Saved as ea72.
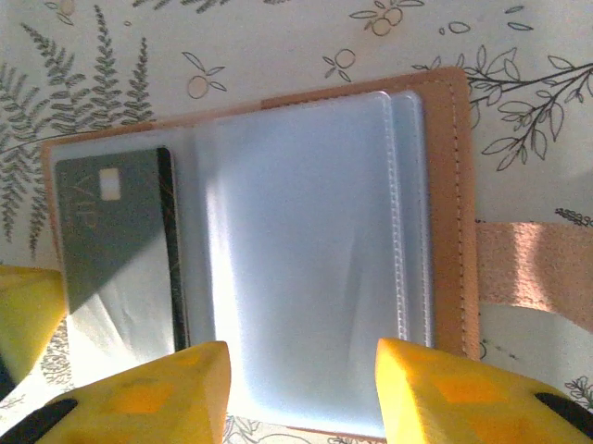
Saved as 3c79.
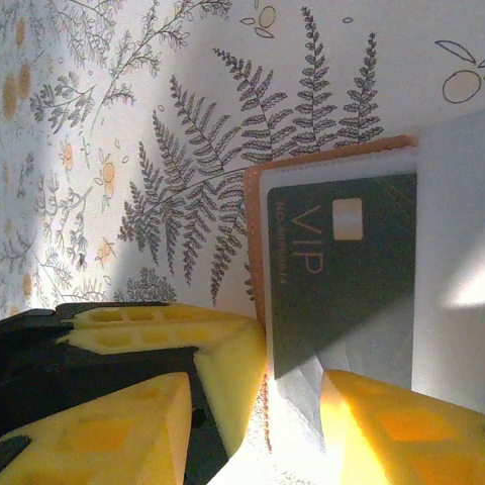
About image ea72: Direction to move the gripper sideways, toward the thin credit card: left.
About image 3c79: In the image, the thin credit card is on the right.
